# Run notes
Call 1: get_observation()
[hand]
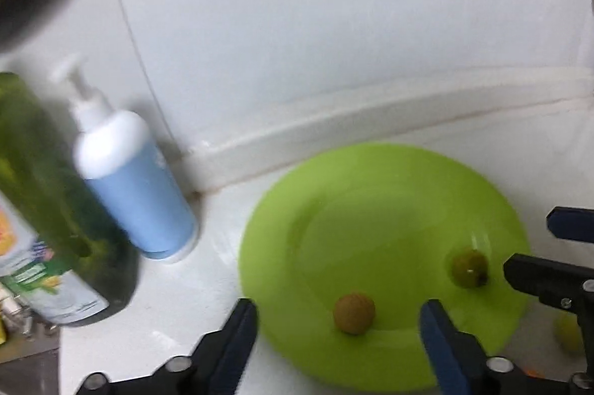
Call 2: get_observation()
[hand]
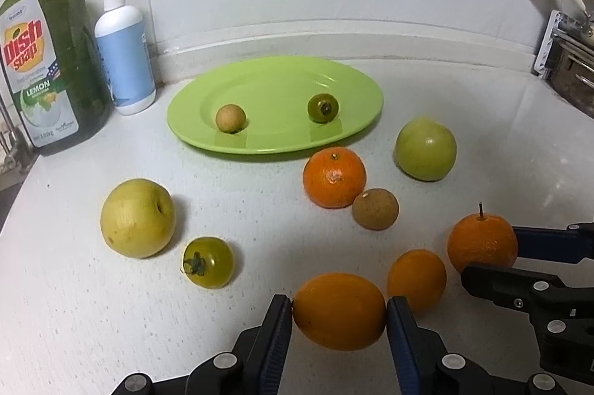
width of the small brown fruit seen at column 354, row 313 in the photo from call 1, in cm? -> 2.6 cm
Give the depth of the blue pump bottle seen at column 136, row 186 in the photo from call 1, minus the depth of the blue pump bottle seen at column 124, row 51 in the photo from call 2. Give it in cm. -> -6.0 cm
